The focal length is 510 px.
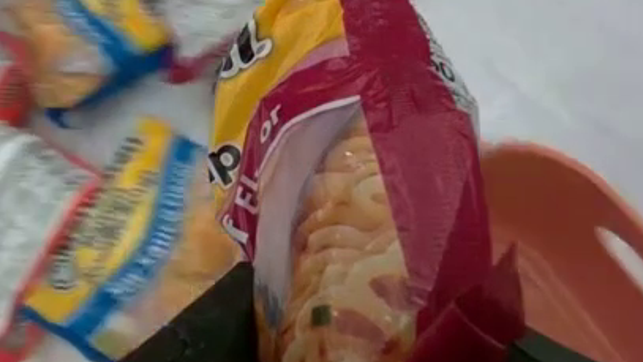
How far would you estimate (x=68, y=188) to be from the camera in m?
0.283

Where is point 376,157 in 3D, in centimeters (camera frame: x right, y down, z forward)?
(0.7, -0.3, 6.9)

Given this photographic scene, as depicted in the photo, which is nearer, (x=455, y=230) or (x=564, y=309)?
(x=455, y=230)

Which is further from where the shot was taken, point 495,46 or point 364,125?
point 495,46

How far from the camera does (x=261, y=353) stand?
0.082 m

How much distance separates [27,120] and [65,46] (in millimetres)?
65

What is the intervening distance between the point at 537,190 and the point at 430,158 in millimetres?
145

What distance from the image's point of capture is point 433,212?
0.214 ft

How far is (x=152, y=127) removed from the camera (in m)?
0.292

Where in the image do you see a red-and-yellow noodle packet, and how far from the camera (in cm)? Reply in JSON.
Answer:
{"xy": [353, 222], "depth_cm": 6.8}

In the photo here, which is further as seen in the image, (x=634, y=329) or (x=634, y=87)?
(x=634, y=87)

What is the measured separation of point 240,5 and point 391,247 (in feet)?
0.815

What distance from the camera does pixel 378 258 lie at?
6.5cm

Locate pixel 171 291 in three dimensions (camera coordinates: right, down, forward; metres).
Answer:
(-0.076, 0.056, 0.251)

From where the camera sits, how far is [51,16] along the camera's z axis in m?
0.315

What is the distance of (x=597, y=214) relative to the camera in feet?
0.619

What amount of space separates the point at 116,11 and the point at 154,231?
147 millimetres

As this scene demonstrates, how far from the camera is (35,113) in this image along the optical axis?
1.096 feet
